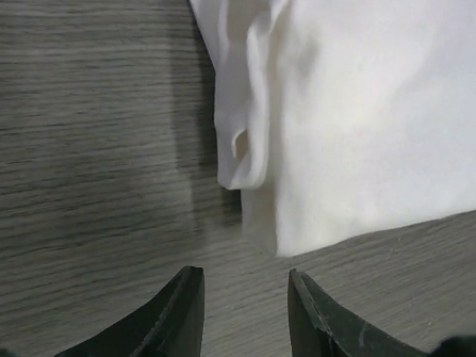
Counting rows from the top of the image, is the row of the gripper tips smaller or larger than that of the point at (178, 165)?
larger

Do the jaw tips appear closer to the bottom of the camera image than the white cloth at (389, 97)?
yes

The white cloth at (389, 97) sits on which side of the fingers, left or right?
right

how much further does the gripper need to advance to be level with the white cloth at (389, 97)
5.9 centimetres

